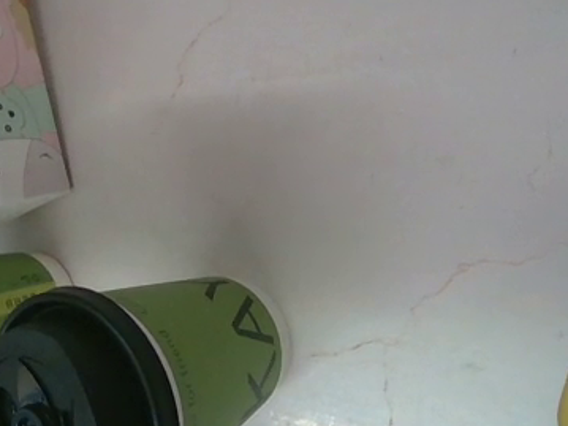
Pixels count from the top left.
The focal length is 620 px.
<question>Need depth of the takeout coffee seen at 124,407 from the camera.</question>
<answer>I'd estimate 194 millimeters.</answer>
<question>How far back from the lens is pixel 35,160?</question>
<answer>Somewhere near 333 millimeters.</answer>
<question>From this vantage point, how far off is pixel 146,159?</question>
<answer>About 330 millimeters from the camera.</answer>
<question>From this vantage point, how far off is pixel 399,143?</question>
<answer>Pixel 399,143 sits about 263 millimeters away.</answer>
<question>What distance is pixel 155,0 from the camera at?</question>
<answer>Maybe 317 millimeters.</answer>
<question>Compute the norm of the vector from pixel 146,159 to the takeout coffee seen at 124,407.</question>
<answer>Looks like 165 millimeters.</answer>
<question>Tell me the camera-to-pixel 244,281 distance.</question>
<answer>That's 307 millimeters.</answer>
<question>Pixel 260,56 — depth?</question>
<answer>I'd estimate 290 millimeters.</answer>
